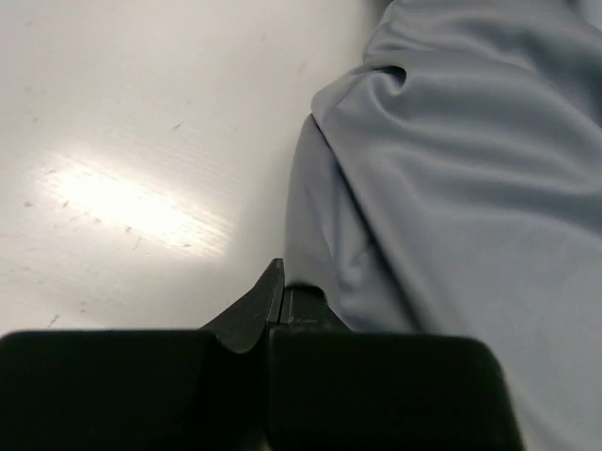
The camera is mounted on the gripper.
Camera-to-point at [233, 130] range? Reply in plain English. In camera coordinates, the point at [233, 130] has a depth of 331 mm.
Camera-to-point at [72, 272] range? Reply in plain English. In camera coordinates, the point at [72, 272] has a depth of 289 mm.
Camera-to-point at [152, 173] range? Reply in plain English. In camera coordinates, the point at [152, 173] has a depth of 311 mm.
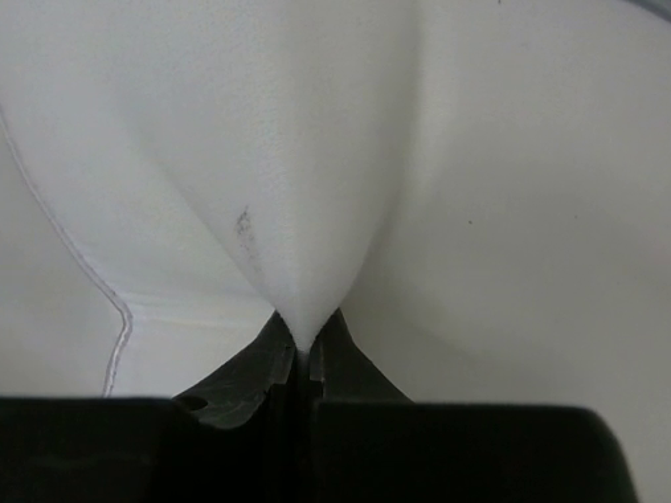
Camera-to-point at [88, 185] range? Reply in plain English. In camera coordinates, the point at [88, 185] has a depth of 169 mm.
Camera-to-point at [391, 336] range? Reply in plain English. In camera coordinates, the point at [391, 336] has a depth of 318 mm.
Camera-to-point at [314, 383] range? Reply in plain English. In camera coordinates, the point at [314, 383] has a depth of 85 mm.
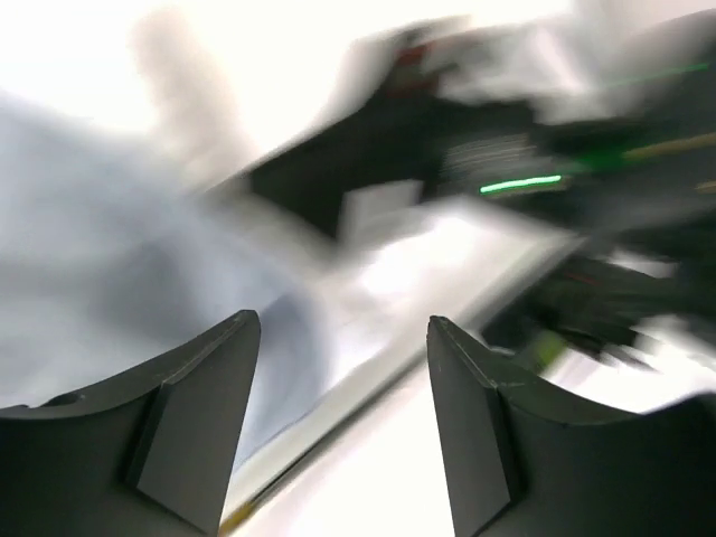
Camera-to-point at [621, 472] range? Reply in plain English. In camera coordinates, the point at [621, 472] has a depth of 44 mm.
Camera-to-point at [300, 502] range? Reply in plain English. In camera coordinates, the point at [300, 502] has a depth of 462 mm.
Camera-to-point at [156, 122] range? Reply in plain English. In camera coordinates, the point at [156, 122] has a depth of 380 mm.
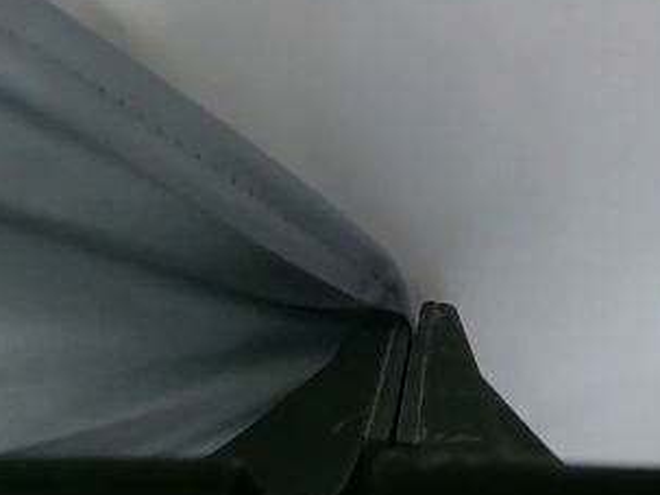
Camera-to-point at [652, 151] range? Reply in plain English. In camera coordinates, the point at [652, 151] has a depth of 174 mm.
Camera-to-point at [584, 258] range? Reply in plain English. In camera coordinates, the point at [584, 258] has a depth of 183 mm.
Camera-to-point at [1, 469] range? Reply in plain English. In camera coordinates, the point at [1, 469] has a depth of 36 mm.
